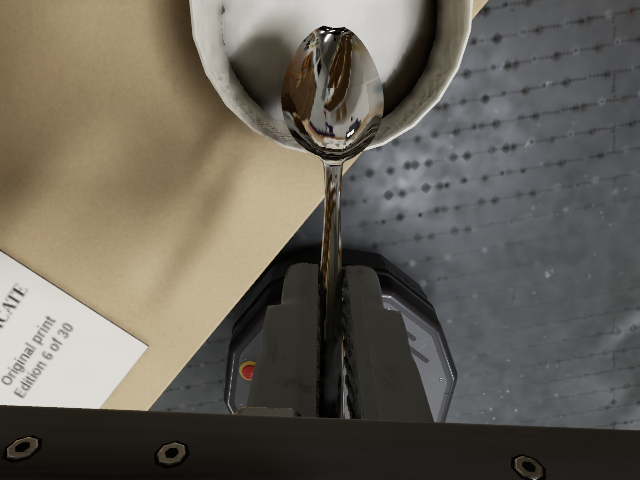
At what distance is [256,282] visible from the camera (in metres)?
1.232

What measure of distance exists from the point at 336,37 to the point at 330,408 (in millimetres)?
143

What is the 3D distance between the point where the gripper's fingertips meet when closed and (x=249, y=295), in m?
1.050

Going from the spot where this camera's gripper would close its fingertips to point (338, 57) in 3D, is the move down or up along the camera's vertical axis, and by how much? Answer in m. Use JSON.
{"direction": "up", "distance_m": 0.092}

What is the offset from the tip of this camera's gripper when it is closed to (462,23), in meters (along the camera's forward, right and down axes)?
(0.042, 0.058, -0.111)

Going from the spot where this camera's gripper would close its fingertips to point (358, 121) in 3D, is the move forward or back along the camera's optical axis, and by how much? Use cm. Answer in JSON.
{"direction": "forward", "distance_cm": 2.4}

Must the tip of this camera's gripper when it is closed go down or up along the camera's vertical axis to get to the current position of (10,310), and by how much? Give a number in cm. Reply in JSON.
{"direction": "down", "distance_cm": 2.8}

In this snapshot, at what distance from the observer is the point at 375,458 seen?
0.067 meters

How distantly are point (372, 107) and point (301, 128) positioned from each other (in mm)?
29

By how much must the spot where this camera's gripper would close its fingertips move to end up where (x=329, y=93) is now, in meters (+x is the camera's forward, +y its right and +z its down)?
(0.030, 0.000, -0.077)

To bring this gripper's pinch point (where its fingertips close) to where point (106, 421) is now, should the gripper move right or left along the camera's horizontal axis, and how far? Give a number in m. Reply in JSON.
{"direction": "left", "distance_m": 0.036}

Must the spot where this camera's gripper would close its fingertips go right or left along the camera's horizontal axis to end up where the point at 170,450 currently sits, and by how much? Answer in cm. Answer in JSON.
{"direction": "left", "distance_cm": 2.5}

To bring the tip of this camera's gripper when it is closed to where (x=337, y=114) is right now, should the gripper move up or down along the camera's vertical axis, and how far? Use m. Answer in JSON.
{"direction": "up", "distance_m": 0.068}

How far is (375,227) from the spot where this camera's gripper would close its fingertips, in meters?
1.037

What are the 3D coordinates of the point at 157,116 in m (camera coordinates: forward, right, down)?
(0.269, -0.093, -0.070)

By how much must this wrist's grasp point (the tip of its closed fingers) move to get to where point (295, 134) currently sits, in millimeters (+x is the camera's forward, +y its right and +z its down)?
(14, -13, -57)

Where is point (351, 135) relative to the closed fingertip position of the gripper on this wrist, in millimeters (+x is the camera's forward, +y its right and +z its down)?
(22, 9, -58)

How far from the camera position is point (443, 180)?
115.5cm

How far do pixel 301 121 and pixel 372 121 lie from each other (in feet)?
0.091

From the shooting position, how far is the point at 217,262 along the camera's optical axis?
0.976ft
